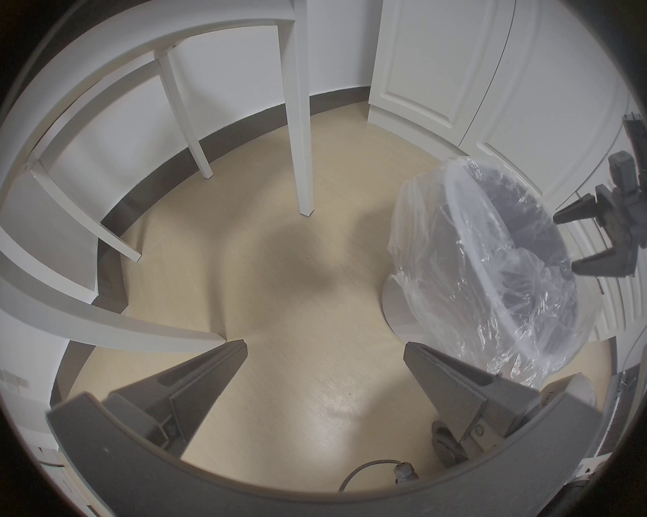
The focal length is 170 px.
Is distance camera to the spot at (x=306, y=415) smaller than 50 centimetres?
Yes
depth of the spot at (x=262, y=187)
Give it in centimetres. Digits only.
44
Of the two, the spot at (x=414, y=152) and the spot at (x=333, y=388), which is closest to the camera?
spot at (x=333, y=388)
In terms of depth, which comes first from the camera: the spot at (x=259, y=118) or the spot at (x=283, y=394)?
spot at (x=283, y=394)
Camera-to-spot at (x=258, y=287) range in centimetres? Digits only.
32
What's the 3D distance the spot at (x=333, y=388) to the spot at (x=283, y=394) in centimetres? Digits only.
9
